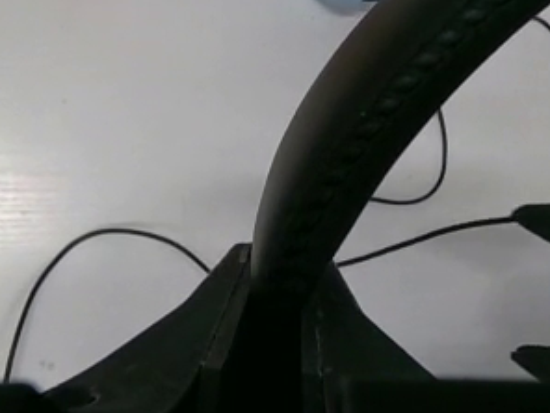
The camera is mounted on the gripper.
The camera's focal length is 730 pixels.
<question>Determine whether pixel 534,291 or pixel 21,64 is closer to the camera. Answer in a sentence.</question>
<answer>Pixel 21,64 sits closer.</answer>
<question>What's the distance to the headband seen at 459,8 from the camera position in mm? Answer in a sentence.</question>
<answer>It's 90 mm away.</answer>
<question>Give me the difference in range between pixel 127,159 and pixel 344,56, the first being farther. (Unit: mm) Tell me briefly.</question>
<answer>Around 419 mm deeper.</answer>
<question>Pixel 309,220 — depth in mm? Tell me briefly.</question>
<answer>101 mm from the camera.</answer>
<question>Where along the depth axis is pixel 155,350, counting from the camera in mm? Answer in a sentence.</question>
<answer>That's 90 mm.</answer>
<question>How far is pixel 257,153 from me, looking through this camera in mm? Tell me briefly.</question>
<answer>Approximately 552 mm.</answer>
<question>Using depth, how far is pixel 344,56 from the headband seen at 459,8 in mm? Tell me briefly.</question>
<answer>About 18 mm.</answer>
<question>Measure the straight-line distance from pixel 155,350 to pixel 127,159. (Unit: mm) Tell me briefly.</question>
<answer>Roughly 443 mm.</answer>
